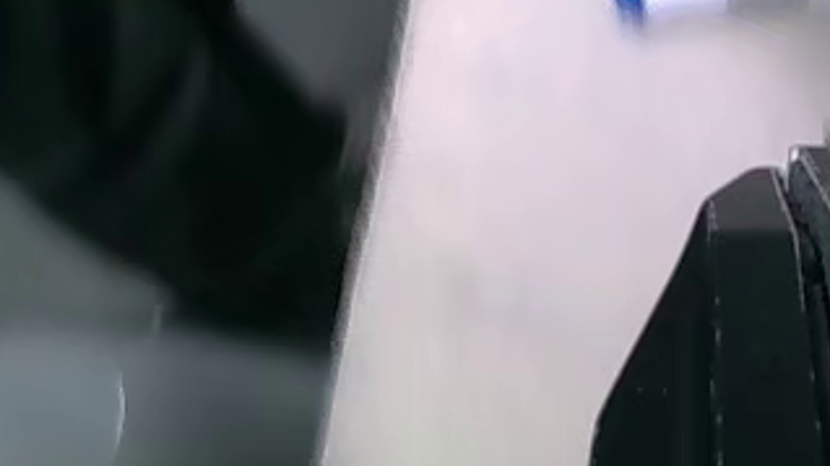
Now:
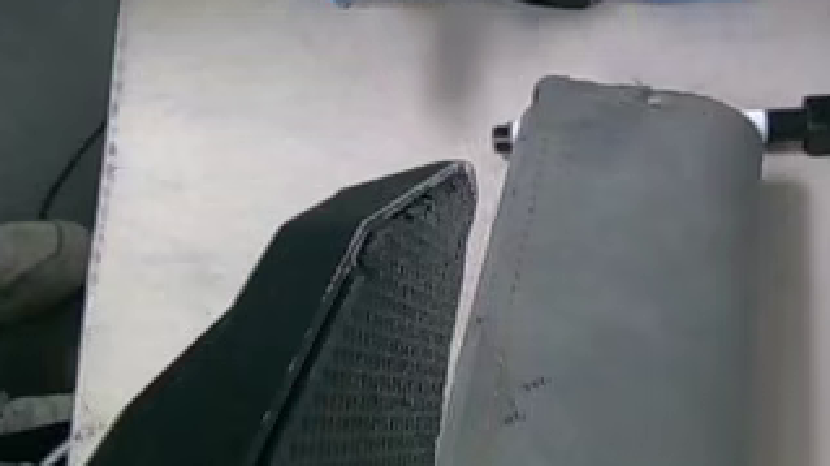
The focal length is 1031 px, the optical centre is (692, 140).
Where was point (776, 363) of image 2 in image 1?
out of view
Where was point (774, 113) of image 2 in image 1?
out of view
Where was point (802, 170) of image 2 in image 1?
out of view
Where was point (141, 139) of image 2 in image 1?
[418, 112]
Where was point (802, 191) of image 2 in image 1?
out of view
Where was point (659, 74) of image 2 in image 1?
out of view
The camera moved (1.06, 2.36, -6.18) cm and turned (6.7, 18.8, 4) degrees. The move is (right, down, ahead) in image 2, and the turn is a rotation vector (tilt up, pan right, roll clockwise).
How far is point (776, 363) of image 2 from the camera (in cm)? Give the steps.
In image 1: out of view, so can't triangulate
Estimated depth: about 20.8 cm
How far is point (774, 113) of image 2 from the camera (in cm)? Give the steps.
In image 1: out of view, so can't triangulate
Estimated depth: about 24.3 cm
